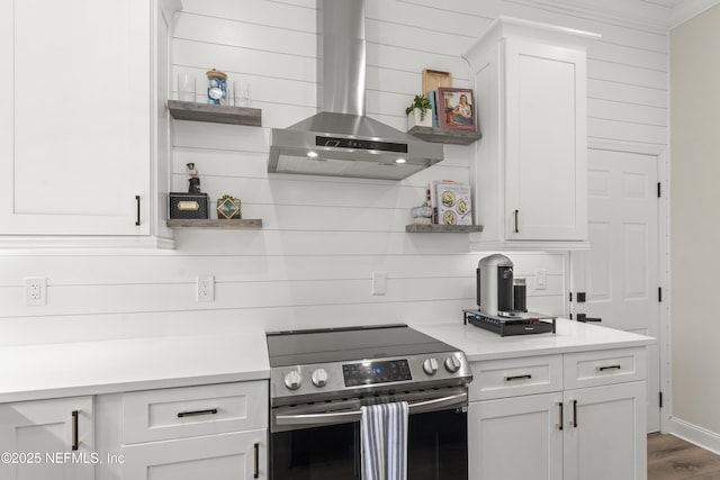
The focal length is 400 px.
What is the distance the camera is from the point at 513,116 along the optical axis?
2.23 meters

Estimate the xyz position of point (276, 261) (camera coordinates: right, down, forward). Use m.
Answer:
(-0.46, 0.12, 2.21)

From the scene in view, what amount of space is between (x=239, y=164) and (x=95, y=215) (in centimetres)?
76

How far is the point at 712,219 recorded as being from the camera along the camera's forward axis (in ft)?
9.07

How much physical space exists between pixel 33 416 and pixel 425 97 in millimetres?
2306

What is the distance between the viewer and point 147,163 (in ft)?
5.44

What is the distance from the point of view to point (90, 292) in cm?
195

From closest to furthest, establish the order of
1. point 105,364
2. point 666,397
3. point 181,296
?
point 105,364 → point 181,296 → point 666,397

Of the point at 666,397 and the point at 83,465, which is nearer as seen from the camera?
the point at 83,465

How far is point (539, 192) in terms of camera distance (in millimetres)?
2277

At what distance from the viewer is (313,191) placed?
227cm

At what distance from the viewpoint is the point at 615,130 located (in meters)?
2.94

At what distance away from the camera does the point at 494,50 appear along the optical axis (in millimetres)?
2287

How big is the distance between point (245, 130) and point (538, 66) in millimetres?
1665

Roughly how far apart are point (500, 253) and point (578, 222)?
1.55ft

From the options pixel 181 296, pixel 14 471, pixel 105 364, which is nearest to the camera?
pixel 14 471

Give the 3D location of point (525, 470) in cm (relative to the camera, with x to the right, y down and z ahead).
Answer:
(76, 106, 185)

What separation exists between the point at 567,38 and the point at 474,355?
1875 mm

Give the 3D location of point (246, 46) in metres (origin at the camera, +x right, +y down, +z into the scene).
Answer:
(-0.61, -1.05, 2.18)

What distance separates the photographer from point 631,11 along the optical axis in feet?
9.64

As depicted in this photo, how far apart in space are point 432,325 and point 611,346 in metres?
0.92

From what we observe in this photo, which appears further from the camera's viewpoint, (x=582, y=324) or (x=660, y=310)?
(x=660, y=310)

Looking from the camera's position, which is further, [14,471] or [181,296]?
[181,296]
